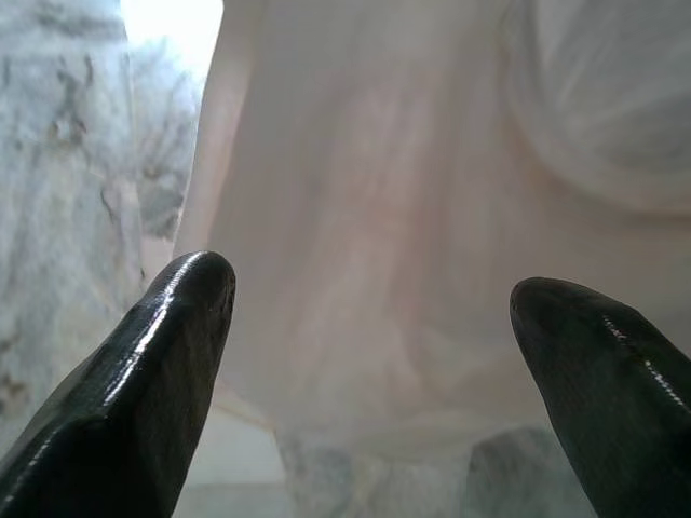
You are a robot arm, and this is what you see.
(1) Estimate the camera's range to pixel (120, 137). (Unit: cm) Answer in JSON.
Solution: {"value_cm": 87}
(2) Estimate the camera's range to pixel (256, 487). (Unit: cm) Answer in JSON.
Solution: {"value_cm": 64}
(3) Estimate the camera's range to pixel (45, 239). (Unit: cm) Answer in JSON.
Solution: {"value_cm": 75}
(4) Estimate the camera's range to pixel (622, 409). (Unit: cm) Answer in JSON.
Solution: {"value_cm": 7}
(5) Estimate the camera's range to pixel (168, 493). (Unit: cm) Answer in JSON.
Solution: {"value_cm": 7}
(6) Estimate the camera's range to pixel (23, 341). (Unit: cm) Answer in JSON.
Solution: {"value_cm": 67}
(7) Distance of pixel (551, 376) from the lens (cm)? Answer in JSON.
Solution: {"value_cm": 9}
